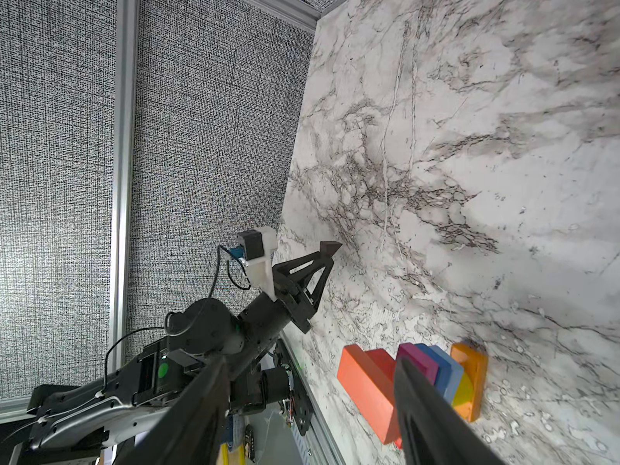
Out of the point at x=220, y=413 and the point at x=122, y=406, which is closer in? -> point at x=220, y=413
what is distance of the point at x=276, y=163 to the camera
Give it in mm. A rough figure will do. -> 758
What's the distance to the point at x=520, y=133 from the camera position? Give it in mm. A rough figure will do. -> 229
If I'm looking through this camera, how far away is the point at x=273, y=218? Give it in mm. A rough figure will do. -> 809
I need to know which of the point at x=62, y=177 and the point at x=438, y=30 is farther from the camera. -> point at x=62, y=177
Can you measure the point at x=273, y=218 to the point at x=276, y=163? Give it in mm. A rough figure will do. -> 159
